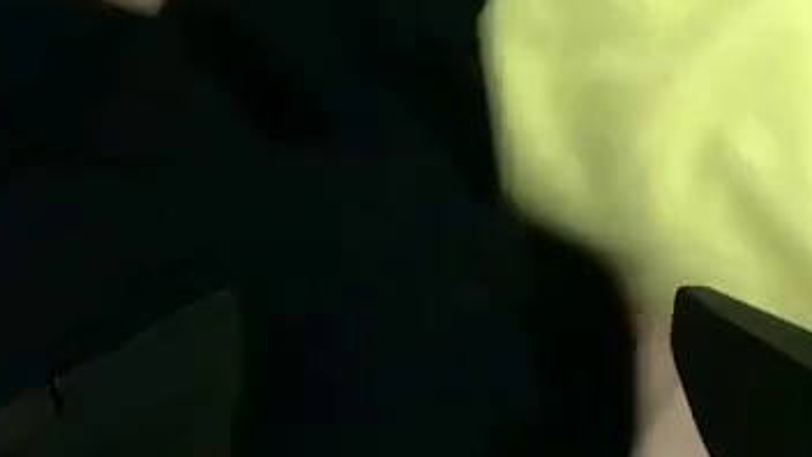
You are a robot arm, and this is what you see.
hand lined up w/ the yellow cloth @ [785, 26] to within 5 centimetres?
no
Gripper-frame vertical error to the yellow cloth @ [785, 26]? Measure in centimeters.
Shift 3.2 centimetres up.
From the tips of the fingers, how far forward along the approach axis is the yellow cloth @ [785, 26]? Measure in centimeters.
6.9 centimetres ahead.
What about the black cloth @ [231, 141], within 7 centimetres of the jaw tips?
no
